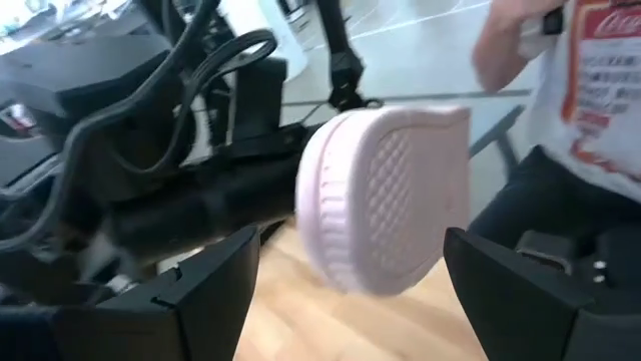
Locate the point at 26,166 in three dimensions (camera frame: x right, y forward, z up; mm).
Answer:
(-185, 200, 10)

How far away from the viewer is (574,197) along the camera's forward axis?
656mm

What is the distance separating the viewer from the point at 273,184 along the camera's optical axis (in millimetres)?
192

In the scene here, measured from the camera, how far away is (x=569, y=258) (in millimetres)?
286

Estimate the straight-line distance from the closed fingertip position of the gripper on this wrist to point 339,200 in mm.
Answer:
15

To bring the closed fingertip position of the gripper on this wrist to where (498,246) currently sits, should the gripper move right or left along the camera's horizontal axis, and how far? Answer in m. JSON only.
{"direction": "right", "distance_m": 0.038}

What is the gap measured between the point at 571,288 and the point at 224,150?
170 millimetres

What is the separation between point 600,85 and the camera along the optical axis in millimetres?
546

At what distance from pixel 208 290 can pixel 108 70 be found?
0.451ft

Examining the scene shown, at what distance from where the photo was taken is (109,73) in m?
0.152

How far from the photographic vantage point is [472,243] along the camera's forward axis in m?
0.091

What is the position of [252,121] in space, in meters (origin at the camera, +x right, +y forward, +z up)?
(-0.044, 0.201, 0.038)

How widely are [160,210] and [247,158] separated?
0.055 m

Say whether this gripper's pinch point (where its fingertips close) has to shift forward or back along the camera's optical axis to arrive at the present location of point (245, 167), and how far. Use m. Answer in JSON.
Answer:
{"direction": "forward", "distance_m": 0.082}

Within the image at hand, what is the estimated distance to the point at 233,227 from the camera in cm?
18.7

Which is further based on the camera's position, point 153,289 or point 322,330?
point 322,330

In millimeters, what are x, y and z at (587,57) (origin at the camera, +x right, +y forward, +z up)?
(448, 544, 213)

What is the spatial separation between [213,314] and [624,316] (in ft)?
0.254

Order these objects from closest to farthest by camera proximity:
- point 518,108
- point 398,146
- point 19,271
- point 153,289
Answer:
point 153,289, point 398,146, point 19,271, point 518,108

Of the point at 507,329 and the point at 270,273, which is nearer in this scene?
the point at 507,329

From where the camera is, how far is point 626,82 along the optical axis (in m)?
0.515

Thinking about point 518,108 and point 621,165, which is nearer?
point 621,165

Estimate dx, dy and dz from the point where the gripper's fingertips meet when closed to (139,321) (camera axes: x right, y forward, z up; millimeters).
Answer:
(-38, -61, -2)

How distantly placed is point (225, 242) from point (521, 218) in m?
0.757

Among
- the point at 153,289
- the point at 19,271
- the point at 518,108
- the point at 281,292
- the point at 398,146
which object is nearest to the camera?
the point at 153,289

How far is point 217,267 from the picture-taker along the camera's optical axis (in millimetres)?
75

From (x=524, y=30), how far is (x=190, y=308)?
686 millimetres
